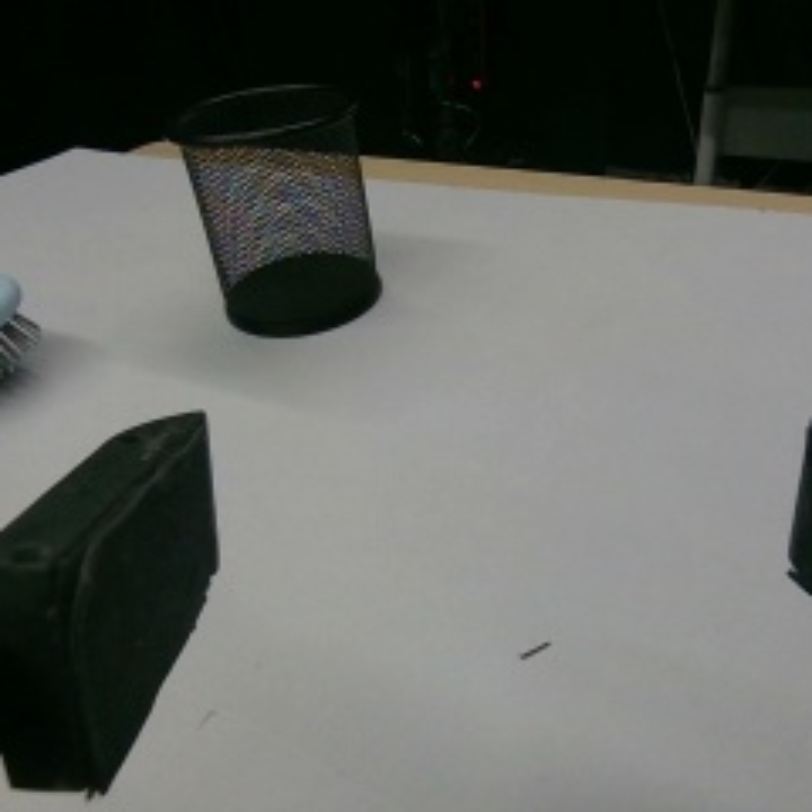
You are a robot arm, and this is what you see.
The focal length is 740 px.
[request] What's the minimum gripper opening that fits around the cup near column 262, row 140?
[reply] Best guess: 7.5 cm.
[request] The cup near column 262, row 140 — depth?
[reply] About 30.3 cm.
